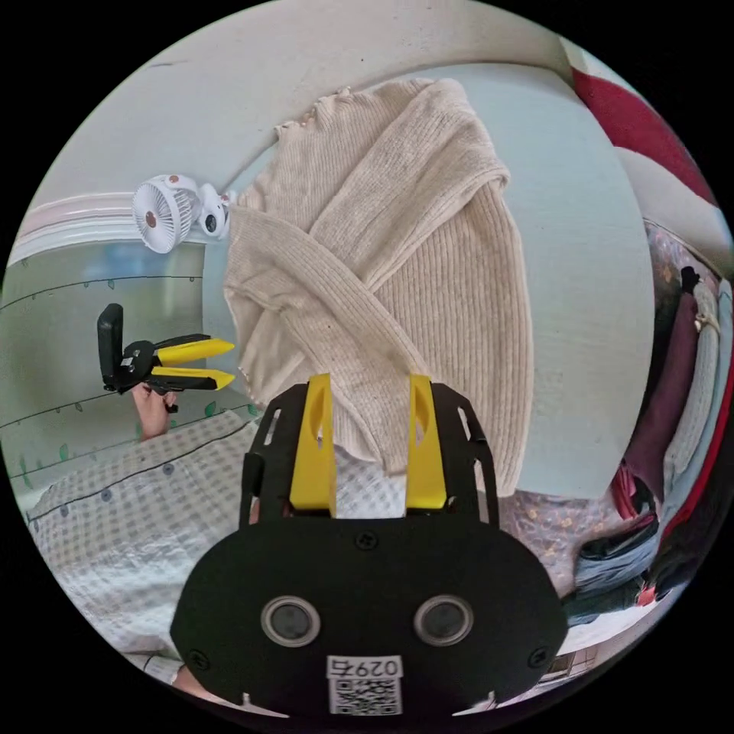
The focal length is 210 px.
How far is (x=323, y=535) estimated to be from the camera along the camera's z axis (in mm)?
45

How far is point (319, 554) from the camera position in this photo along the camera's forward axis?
40 mm

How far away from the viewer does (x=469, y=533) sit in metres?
0.04

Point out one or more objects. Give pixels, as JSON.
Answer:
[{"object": "sweater", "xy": [414, 252]}, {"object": "small white fan", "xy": [164, 212]}]

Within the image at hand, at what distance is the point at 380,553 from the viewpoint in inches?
1.62

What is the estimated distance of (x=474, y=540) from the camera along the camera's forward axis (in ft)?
0.14

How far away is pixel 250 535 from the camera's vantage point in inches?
1.67

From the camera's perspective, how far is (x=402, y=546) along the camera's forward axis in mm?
42
